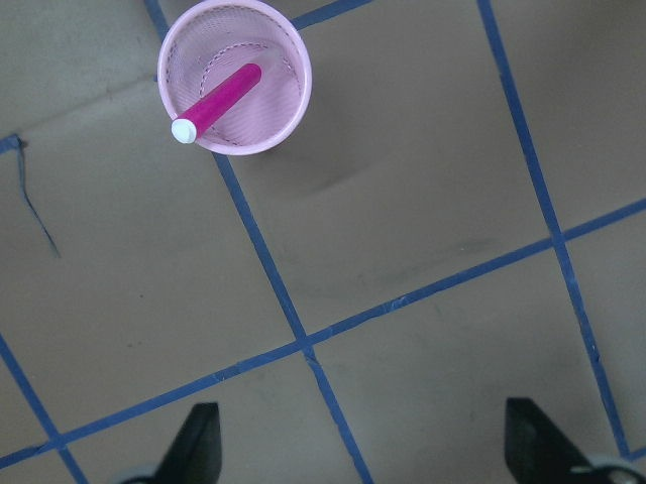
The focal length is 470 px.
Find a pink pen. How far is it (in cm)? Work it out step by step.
Pixel: (198, 118)
Edges: (218, 85), (233, 105)
Span in the image = √((233 - 218)² + (105 - 85)²) = 25 px
Physical span ≈ 1.5 cm
Depth = focal length · physical span / span in the image = 470 · 1.5 / 25 = 28.2 cm
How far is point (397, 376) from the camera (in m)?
0.425
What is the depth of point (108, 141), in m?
0.374
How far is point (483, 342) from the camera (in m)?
0.423
